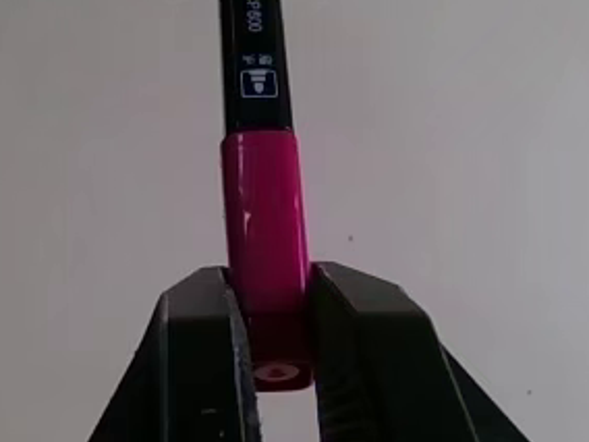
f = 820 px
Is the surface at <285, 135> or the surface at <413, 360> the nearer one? surface at <413, 360>
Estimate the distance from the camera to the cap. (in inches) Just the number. 3.9
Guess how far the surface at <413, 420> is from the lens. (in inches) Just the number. 2.7
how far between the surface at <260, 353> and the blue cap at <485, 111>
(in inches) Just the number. not found
